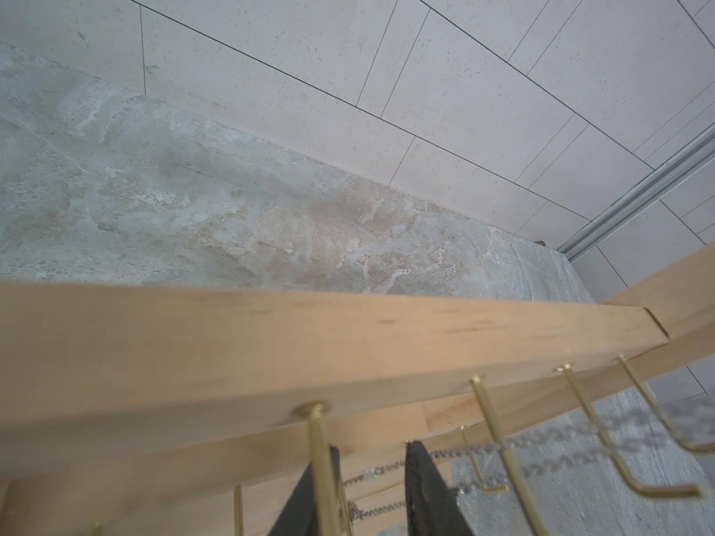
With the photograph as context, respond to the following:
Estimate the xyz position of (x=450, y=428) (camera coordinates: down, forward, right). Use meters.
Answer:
(0.078, 0.150, 0.048)

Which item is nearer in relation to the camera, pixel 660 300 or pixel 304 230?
pixel 660 300

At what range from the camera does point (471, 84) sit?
39.8 centimetres

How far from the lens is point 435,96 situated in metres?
0.41

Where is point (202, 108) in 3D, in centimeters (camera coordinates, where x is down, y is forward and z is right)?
(-16.7, 35.3, -17.3)

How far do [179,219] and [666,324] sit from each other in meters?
0.31

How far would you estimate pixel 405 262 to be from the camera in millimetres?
346

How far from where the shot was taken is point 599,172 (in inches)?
19.98

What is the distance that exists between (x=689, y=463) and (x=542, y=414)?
47.4 centimetres

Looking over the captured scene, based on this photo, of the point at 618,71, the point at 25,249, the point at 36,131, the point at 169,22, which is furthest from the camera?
the point at 618,71

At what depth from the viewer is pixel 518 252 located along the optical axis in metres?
0.49

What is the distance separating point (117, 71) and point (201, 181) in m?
0.16

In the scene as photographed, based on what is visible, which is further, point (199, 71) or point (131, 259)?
point (199, 71)

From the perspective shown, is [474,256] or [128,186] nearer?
[128,186]

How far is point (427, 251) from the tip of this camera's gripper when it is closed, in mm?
306

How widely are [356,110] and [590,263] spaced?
552 mm

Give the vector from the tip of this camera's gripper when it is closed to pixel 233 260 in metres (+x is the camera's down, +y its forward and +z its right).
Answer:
(-0.059, 0.162, -0.107)

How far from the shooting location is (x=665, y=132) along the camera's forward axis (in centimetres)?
46.3

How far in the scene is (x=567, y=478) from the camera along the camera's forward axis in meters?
0.27

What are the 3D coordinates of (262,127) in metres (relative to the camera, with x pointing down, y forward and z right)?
(-0.160, 0.380, -0.115)

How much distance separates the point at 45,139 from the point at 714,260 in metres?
0.40

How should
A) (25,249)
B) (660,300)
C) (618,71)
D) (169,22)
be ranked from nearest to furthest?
(660,300), (25,249), (169,22), (618,71)

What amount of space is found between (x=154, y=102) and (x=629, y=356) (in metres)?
0.42

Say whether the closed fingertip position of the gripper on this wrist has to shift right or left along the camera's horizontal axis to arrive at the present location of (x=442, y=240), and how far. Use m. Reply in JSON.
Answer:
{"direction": "right", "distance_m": 0.111}

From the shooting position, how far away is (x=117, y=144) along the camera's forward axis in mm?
275

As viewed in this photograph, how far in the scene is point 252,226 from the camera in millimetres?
284

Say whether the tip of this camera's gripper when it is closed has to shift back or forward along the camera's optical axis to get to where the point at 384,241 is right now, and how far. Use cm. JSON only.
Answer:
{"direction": "forward", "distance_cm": 26.0}
